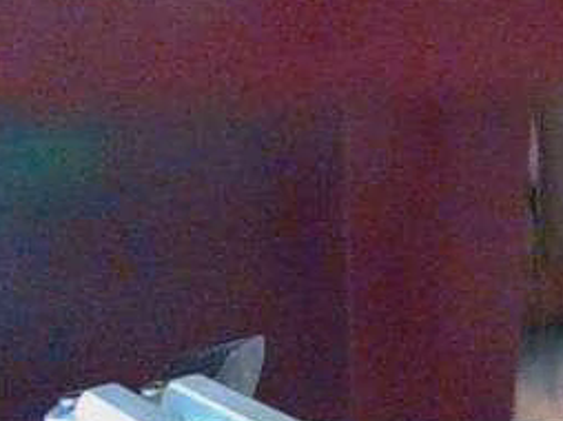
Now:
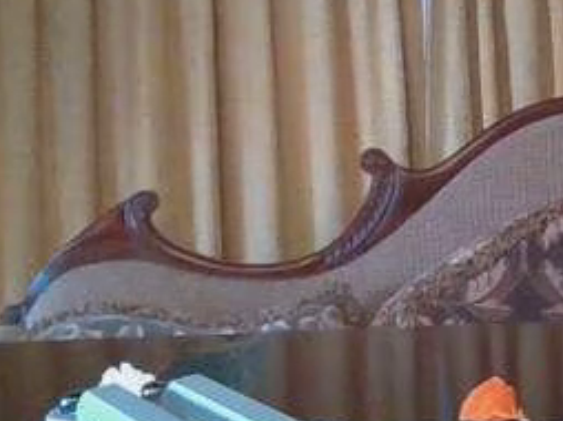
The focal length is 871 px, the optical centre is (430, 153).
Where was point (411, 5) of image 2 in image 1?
out of view
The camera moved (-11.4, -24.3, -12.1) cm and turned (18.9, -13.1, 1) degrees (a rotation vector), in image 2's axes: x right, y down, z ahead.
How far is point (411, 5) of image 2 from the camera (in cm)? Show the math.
In image 1: out of view, so can't triangulate
Depth by eye ≈ 256.4 cm
